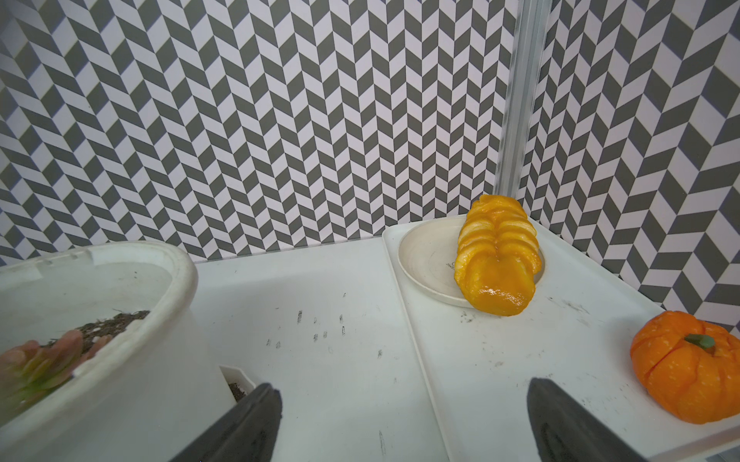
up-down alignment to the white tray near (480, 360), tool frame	Down by 12.6 cm
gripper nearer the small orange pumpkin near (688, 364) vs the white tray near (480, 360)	The white tray
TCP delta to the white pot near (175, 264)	Left by 13.1 cm, up by 0.4 cm, forward by 7.3 cm
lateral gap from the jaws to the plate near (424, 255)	Right by 6.0 cm
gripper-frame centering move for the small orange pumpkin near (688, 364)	Right by 22.5 cm, down by 7.5 cm
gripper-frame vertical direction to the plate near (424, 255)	Down
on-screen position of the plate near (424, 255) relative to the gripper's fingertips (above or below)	Above
